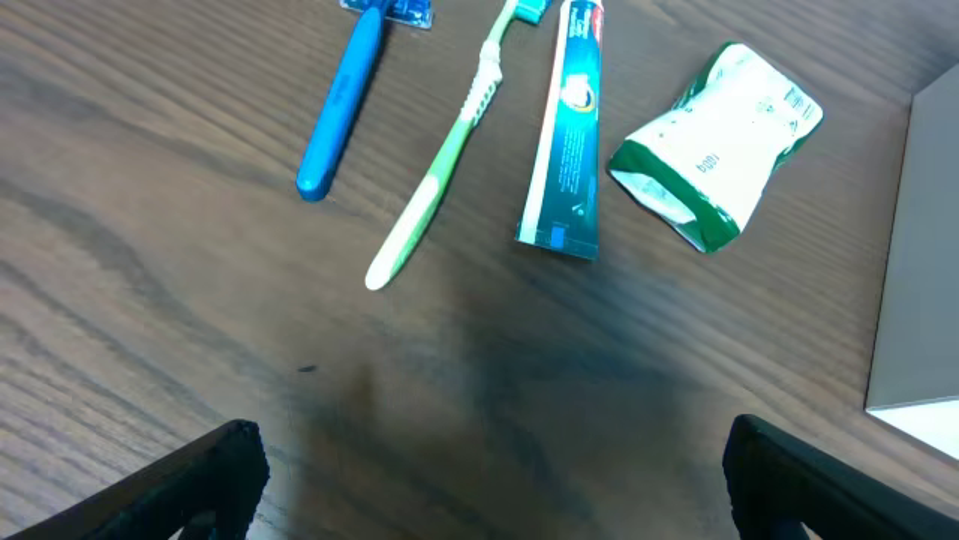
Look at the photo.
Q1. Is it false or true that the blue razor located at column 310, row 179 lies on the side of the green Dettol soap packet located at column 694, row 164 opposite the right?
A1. True

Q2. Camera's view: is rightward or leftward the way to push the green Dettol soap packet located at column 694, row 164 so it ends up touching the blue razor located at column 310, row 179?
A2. Leftward

